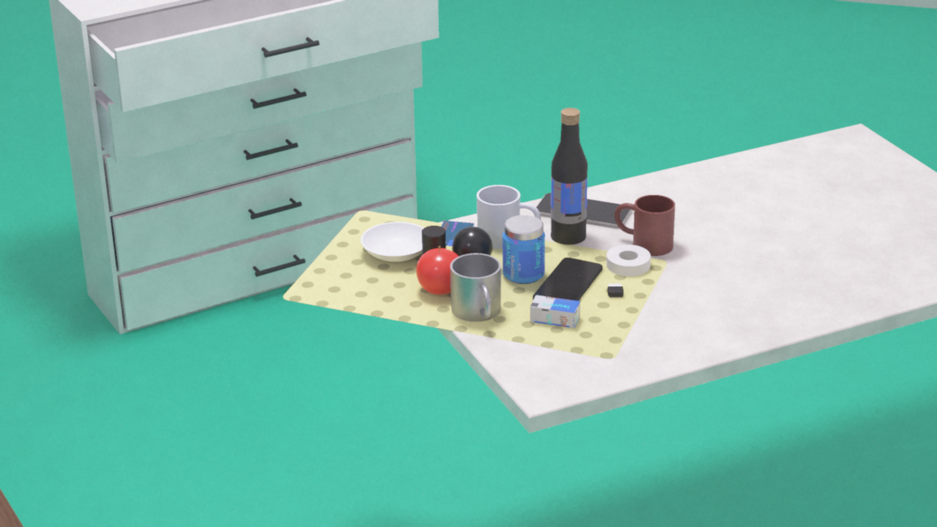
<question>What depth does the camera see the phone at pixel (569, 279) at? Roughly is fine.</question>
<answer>3.0 m</answer>
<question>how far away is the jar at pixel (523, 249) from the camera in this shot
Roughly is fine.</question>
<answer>3.0 m</answer>
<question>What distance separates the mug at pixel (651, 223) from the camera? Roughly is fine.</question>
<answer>3.0 m</answer>
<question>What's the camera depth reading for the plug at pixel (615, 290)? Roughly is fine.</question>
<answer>2.9 m</answer>
